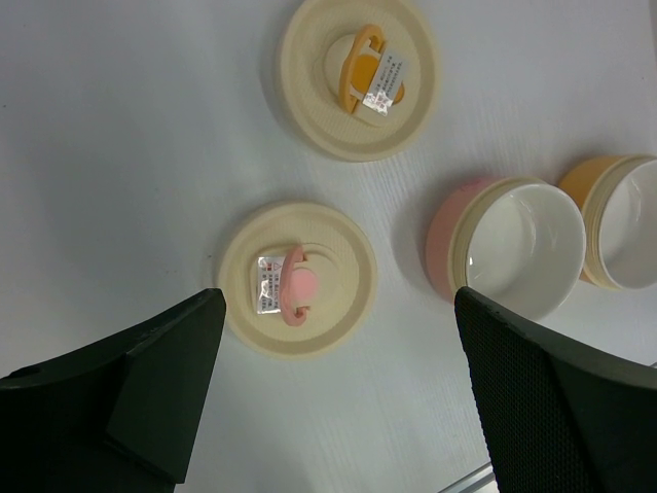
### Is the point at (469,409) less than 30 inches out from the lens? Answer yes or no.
yes

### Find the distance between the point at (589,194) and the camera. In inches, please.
12.4 inches

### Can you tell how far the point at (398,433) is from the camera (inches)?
13.9 inches

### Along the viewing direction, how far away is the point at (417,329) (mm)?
338 millimetres

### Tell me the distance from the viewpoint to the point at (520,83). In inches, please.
12.6 inches

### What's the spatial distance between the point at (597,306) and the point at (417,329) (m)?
0.206 metres

